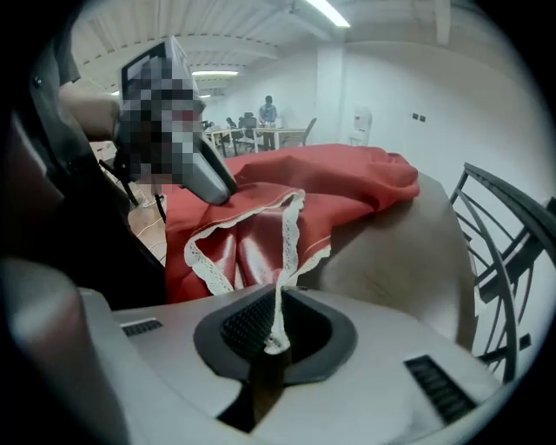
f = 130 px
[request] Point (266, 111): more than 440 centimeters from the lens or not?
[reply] Nope.
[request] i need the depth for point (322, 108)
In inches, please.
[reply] 83.4 inches.
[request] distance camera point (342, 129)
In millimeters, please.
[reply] 2167 millimeters.
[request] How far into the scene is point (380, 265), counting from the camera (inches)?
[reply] 6.5 inches.
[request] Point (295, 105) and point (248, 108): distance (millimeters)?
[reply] 2384 millimeters.
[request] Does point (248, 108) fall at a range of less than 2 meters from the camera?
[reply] Nope.
